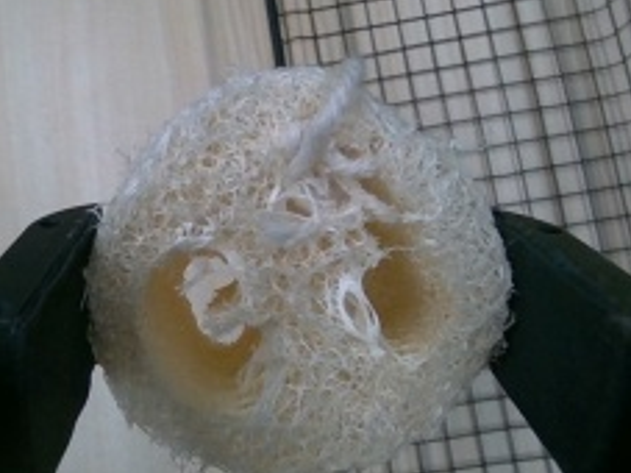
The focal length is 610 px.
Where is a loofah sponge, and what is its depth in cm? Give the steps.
Location: (298, 271)
Opposite edges: (151, 432), (433, 140)
Size in the image = sqrt((433 - 151)^2 + (432 - 140)^2) = 406 px
True size: about 5.2 cm
Distance = focal length * true size / size in the image = 610 * 5.2 / 406 = 7.8 cm
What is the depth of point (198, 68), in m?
0.288
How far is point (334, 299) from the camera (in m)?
0.073
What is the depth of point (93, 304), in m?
0.082
